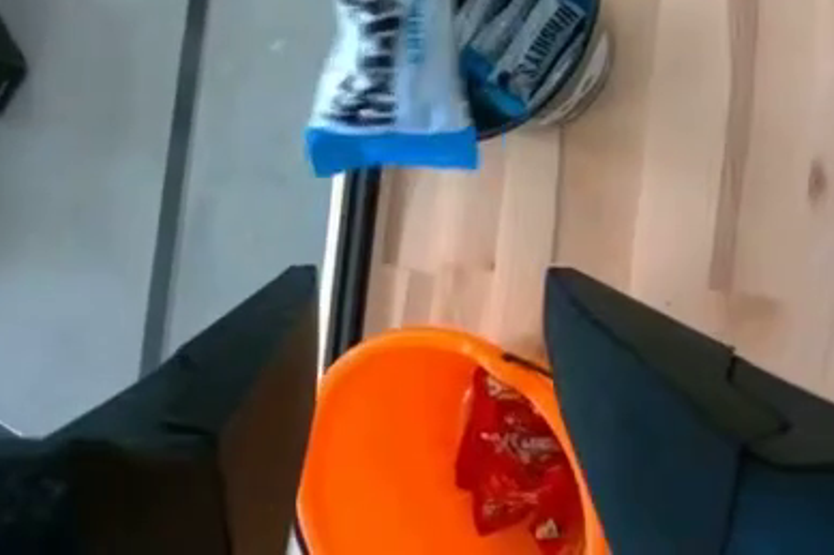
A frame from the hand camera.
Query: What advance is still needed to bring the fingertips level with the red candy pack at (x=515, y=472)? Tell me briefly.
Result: 23.1 cm or so.
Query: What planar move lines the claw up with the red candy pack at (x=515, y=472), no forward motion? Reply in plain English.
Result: 7.5 cm to the right and 25.2 cm down to line up with the red candy pack at (x=515, y=472).
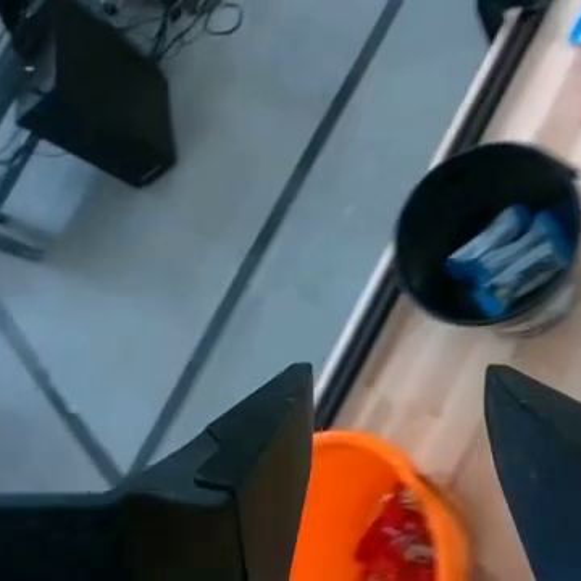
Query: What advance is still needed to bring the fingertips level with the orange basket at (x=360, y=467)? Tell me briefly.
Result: 25.2 cm or so.
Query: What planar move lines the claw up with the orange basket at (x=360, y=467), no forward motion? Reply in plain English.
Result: 0.5 cm to the left and 21.8 cm down to line up with the orange basket at (x=360, y=467).
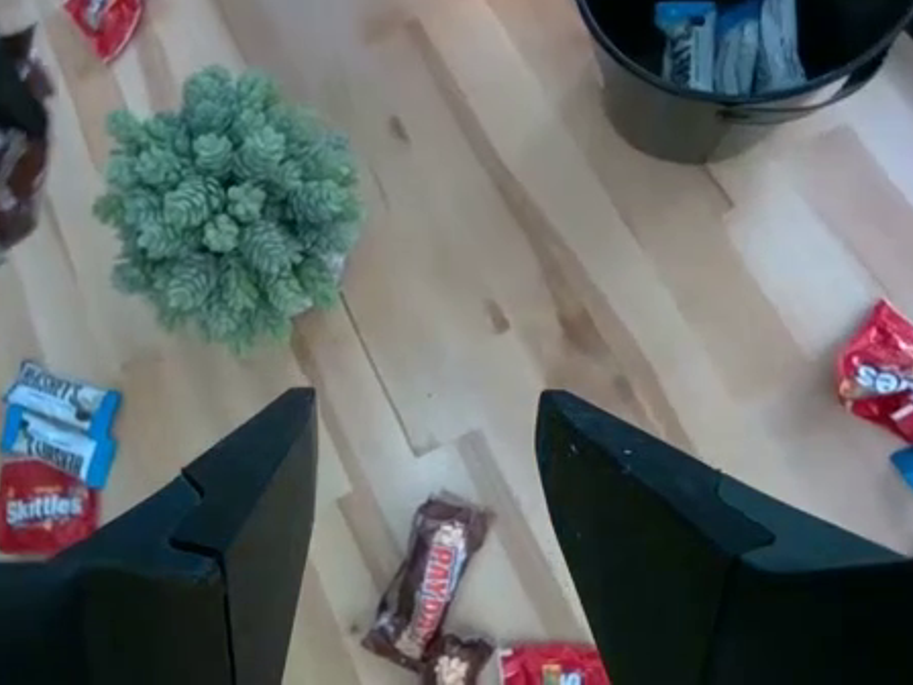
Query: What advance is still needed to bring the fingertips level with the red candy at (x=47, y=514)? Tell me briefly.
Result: 28.1 cm or so.
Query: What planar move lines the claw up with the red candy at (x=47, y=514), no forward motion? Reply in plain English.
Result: 24.2 cm to the left and 23.5 cm down to line up with the red candy at (x=47, y=514).
